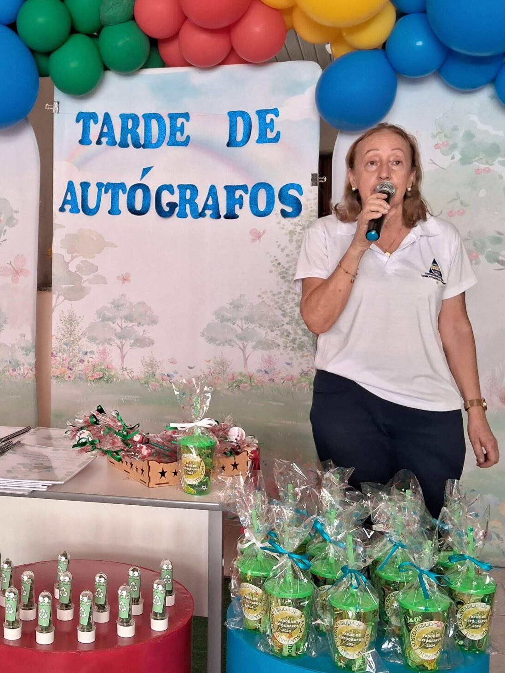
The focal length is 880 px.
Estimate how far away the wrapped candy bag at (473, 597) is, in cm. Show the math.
Endpoints: (469, 527), (485, 650)
Actual span ~ 19.9 cm
Span in the image = sqrt((485 - 469)**2 + (650 - 527)**2) = 124 px
Distance from the camera = focal length * actual span / span in the image = 880 * 19.9 / 124 = 141.2 cm
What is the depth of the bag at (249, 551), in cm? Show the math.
Endpoints: (246, 475), (260, 631)
Actual span ~ 26.3 cm
Span in the image = sqrt((260 - 246)**2 + (631 - 475)**2) = 157 px
Distance from the camera = focal length * actual span / span in the image = 880 * 26.3 / 157 = 147.4 cm
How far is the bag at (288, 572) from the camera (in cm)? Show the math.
Endpoints: (289, 507), (287, 657)
Actual span ~ 23.5 cm
Span in the image = sqrt((289 - 287)**2 + (657 - 507)**2) = 150 px
Distance from the camera = focal length * actual span / span in the image = 880 * 23.5 / 150 = 137.9 cm
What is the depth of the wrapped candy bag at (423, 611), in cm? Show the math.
Endpoints: (428, 570), (418, 671)
Actual span ~ 15.5 cm
Span in the image = sqrt((428 - 418)**2 + (671 - 570)**2) = 101 px
Distance from the camera = focal length * actual span / span in the image = 880 * 15.5 / 101 = 135.0 cm
